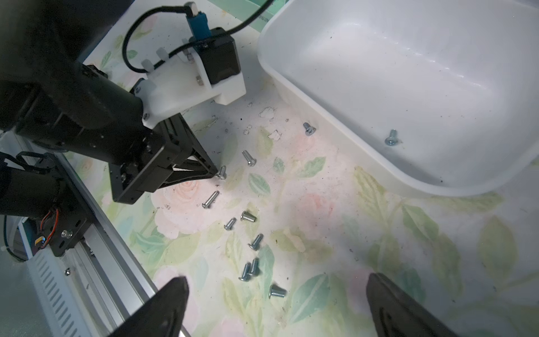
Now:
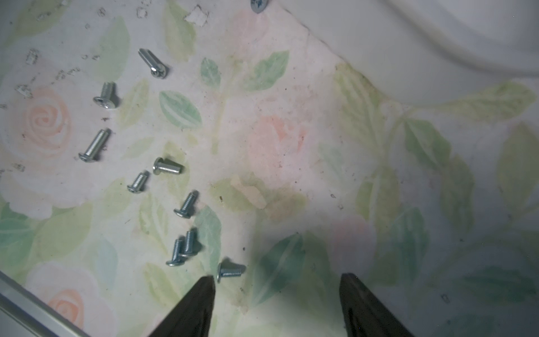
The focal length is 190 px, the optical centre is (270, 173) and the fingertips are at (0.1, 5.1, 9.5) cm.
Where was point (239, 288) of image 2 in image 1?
[282, 307]
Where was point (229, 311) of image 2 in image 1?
[272, 324]
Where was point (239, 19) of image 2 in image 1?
[298, 138]
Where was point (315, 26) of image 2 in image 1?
[340, 146]
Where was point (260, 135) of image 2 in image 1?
[305, 204]
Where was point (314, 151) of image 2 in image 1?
[339, 218]
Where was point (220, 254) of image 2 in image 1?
[272, 279]
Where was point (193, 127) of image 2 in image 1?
[265, 195]
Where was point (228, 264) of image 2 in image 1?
[276, 287]
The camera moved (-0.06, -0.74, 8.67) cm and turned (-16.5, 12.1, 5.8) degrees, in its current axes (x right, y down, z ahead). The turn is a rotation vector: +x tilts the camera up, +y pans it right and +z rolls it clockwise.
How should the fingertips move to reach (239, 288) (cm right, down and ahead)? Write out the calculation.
Match in image 1: (282, 307)
Lens distortion: small
With the camera's turn undone = (282, 307) rotated by (16.5, -12.1, -5.8) degrees = (252, 238)
Disparity in y = 238 - 288 = -50 px
Pixels from centre = 238 - 173 = 65 px
Depth = (focal length * move down - pixels from centre * move ahead) / disparity = (190 * (-0.74) - 65 * 8.67) / (-50) = (-140.6 - 563.55) / (-50) = -704.15 / (-50) = 14.1 cm
Right of the camera: about -2.3 cm
Down from the camera: about 7.9 cm
Offset = (right, down, depth) - fingertips = (-2.3, 7.9, 14.1) - (0.1, 5.1, 9.5) = (-2.4, 2.8, 4.6) cm
Between the fingers? no
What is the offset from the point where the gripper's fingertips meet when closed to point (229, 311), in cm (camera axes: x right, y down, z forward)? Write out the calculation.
Match in image 1: (272, 324)
Lens distortion: small
With the camera's turn undone = (272, 324) rotated by (16.5, -12.1, -5.8) degrees = (245, 252)
Disparity in y = 252 - 311 = -59 px
Pixels from centre = 252 - 173 = 79 px
Depth = (focal length * move down - pixels from centre * move ahead) / disparity = (190 * (-0.74) - 79 * 8.67) / (-59) = (-140.6 - 684.93) / (-59) = -825.53 / (-59) = 14.0 cm
Right of the camera: about -3.1 cm
Down from the camera: about 9.5 cm
Offset = (right, down, depth) - fingertips = (-3.1, 9.5, 14.0) - (0.1, 5.1, 9.5) = (-3.2, 4.4, 4.5) cm
Between the fingers? no
